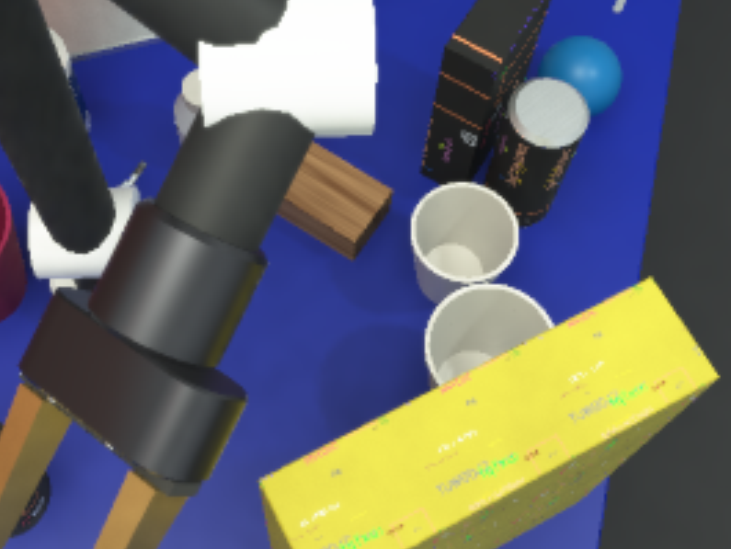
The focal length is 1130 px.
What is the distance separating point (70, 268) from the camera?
2.326 feet

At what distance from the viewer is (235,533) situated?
753 millimetres

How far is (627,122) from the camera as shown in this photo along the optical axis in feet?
2.898

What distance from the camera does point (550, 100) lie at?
0.732 metres

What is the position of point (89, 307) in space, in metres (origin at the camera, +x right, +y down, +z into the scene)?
(-0.103, 0.012, 0.420)

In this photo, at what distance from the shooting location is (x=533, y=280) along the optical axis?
83.0 cm

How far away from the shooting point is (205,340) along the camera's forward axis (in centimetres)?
41.5

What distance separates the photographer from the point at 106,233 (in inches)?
27.29

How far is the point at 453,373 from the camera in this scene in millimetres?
796

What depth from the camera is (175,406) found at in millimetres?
401
